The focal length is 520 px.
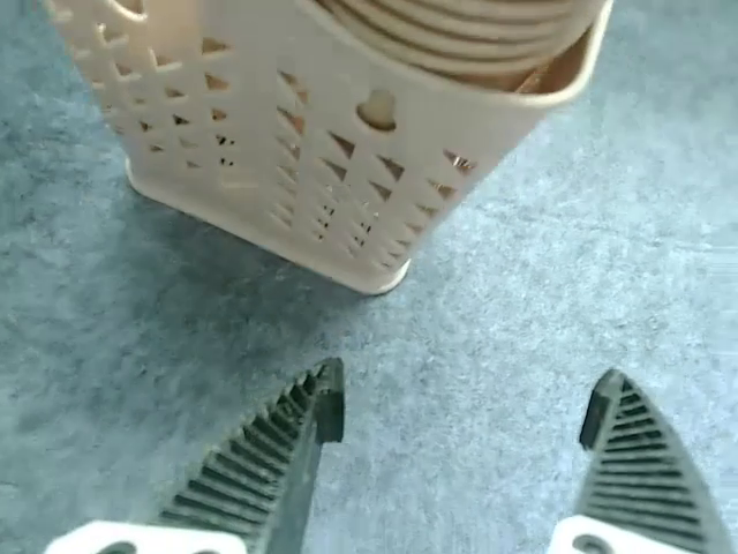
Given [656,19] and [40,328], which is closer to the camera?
[40,328]

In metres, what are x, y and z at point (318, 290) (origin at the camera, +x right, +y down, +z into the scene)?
(-0.032, 0.006, 0.255)

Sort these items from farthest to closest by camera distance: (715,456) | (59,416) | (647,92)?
(647,92) → (715,456) → (59,416)

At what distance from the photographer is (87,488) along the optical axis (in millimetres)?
209

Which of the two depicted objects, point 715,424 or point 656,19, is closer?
point 715,424

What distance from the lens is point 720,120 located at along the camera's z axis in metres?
0.341

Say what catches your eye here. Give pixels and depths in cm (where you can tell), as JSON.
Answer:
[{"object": "grey table", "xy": [519, 289], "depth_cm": 27.8}, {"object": "basket", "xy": [288, 150]}]

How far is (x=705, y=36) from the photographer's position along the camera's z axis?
361 millimetres

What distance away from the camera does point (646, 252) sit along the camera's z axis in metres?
0.300

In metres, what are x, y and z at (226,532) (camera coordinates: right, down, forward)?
(-0.024, 0.038, 0.078)

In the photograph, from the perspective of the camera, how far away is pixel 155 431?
22.1 cm

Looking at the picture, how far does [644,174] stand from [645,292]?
7.6 centimetres

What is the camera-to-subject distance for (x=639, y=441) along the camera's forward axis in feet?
0.316

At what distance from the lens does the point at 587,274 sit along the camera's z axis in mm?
288

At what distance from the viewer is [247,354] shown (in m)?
0.239

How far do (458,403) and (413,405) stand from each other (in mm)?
22

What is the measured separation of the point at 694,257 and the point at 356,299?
0.662ft

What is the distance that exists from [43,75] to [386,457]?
0.253 meters
